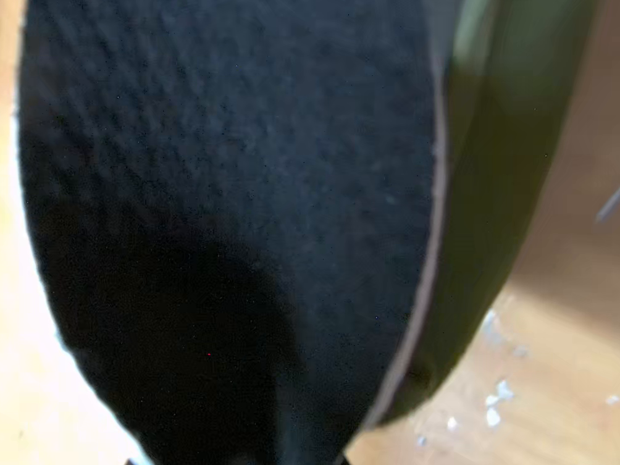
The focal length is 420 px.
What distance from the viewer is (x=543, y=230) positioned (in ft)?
0.458

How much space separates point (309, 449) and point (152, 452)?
2.3 cm

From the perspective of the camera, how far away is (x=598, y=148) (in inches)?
5.19

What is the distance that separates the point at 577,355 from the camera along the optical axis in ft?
0.479

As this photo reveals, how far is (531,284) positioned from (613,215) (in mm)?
27

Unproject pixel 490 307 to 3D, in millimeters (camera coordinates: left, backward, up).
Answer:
(-54, -147, -21)

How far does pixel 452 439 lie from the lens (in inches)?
6.36

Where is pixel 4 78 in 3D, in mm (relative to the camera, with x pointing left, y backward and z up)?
(146, -170, 69)

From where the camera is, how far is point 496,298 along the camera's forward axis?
0.146 meters

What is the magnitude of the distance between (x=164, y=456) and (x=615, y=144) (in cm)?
13.5

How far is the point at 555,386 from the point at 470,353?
0.079ft

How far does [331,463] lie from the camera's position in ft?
0.206

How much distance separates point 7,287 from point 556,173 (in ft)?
0.810

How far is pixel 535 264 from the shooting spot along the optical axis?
0.142 meters

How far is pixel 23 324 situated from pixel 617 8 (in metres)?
0.268

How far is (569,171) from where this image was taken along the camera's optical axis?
0.135m

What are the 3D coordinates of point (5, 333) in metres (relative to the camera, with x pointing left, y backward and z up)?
(0.174, -0.210, -0.055)

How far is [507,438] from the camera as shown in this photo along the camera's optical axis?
0.157 metres
